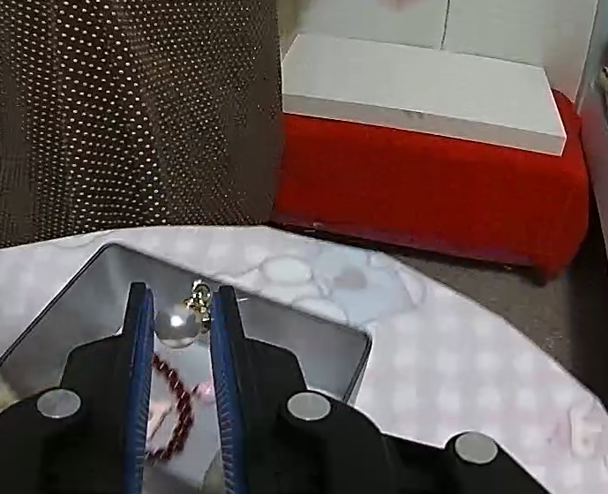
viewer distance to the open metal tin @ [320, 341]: 0.252 m
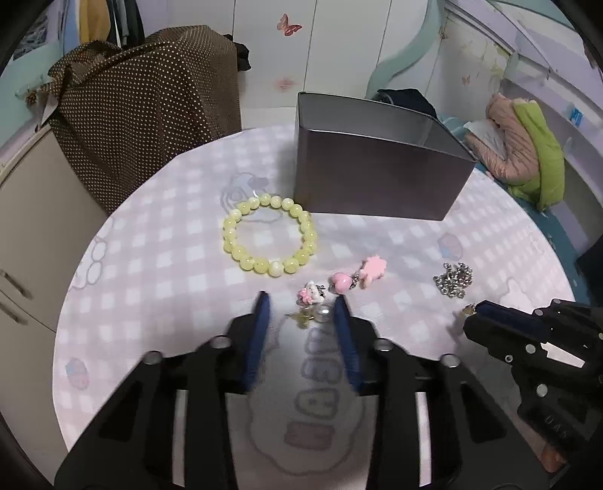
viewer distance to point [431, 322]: 0.127 m
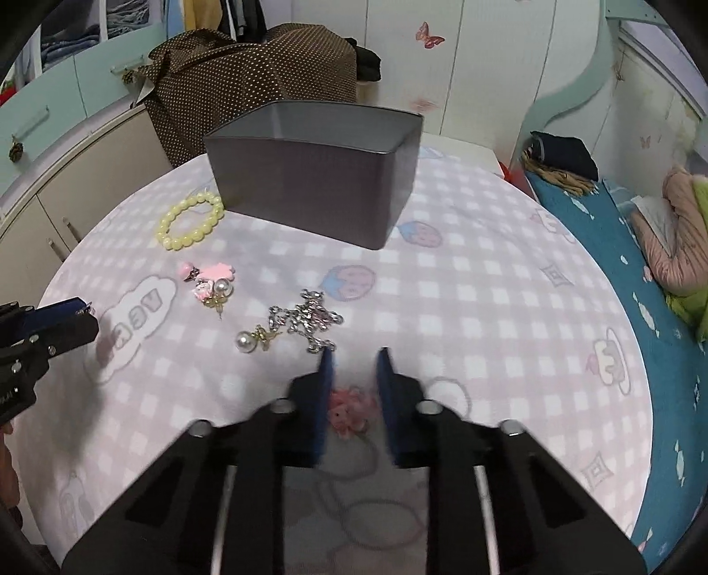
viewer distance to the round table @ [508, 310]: 0.148 m
